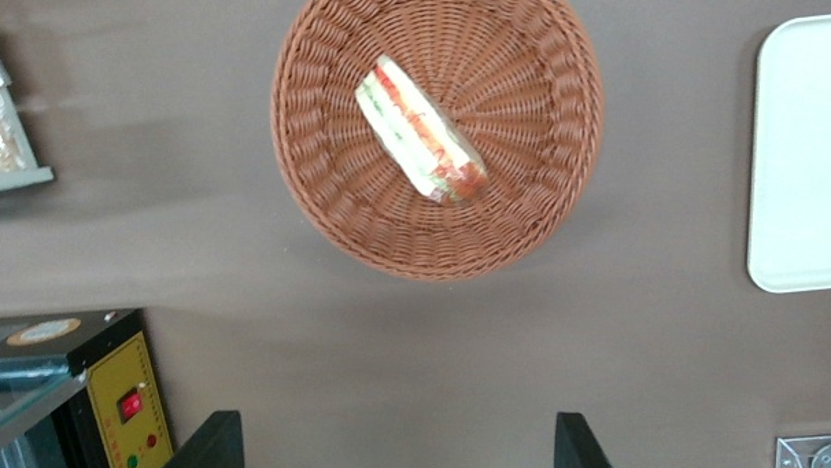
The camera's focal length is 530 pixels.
In gripper coordinates, the offset from the fingertips to the basket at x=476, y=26 is five centimetres right, twenty centimetres up and thirty-six centimetres forward.
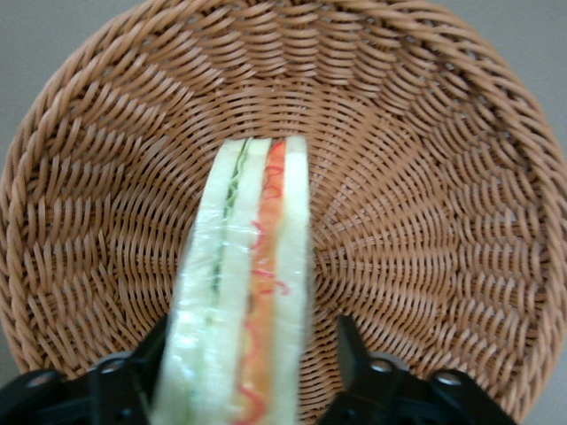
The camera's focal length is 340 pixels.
In gripper coordinates, the offset from the fingertips to the basket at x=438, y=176 is eleven centimetres right, seven centimetres up and six centimetres forward.
